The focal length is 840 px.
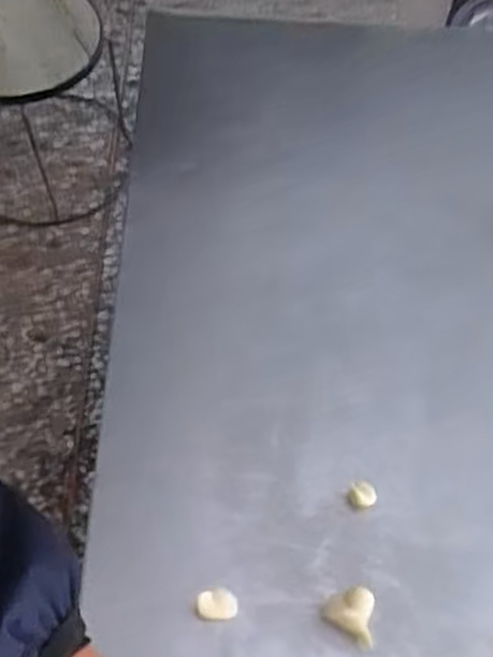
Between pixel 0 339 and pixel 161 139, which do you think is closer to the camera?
pixel 161 139

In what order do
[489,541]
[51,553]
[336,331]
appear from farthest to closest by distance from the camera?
[336,331] > [489,541] > [51,553]

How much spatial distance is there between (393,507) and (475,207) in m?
0.30

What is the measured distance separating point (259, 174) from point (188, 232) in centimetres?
9.2

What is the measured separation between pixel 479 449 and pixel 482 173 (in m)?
0.29

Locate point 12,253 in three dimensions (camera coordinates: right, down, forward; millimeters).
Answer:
(-466, -145, 1720)

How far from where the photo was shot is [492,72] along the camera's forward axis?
2.715 feet

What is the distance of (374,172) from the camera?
0.72 metres

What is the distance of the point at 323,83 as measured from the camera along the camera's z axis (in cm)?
75.2

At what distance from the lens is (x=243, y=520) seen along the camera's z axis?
530 millimetres

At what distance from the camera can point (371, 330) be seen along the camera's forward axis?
24.64 inches

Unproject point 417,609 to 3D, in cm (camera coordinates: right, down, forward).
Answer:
(10.7, 17.6, 50.8)

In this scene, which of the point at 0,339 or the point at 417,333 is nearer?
the point at 417,333

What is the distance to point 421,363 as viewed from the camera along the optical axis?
61.3 cm

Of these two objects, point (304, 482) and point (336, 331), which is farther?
point (336, 331)

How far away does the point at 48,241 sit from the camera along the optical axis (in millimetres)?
1744

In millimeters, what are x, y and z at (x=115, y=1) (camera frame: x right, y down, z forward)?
(-344, -856, 2345)

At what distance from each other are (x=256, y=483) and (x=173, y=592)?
0.291ft

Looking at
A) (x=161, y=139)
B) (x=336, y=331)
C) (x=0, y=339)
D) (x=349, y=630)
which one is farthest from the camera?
(x=0, y=339)

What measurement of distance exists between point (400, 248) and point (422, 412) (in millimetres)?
148

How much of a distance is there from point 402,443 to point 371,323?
0.332 ft

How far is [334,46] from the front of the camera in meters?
0.77

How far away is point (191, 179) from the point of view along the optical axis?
72.0cm
